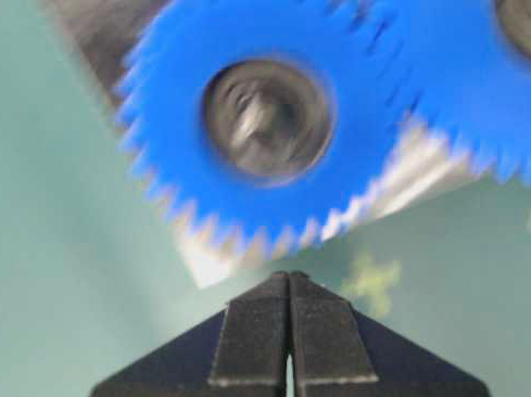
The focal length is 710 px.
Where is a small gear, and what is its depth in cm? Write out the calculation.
Position in the image: (268, 120)
Edges: (128, 127), (397, 127)
Size in pixels = 397 - 128 = 269 px
Physical size ≈ 5.9 cm
Distance from the camera = focal length × physical size / size in pixels = 710 × 5.9 / 269 = 15.6 cm
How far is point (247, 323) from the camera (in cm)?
11.6
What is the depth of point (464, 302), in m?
0.255
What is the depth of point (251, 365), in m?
0.100
